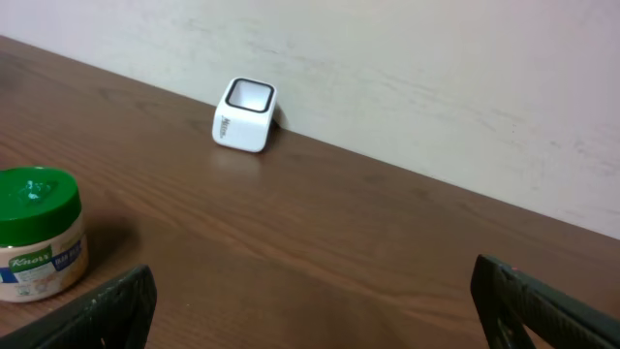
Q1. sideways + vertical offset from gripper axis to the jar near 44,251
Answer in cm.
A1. 18.2 centimeters to the left, then 6.7 centimeters down

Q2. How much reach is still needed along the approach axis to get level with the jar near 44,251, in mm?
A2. 100 millimeters

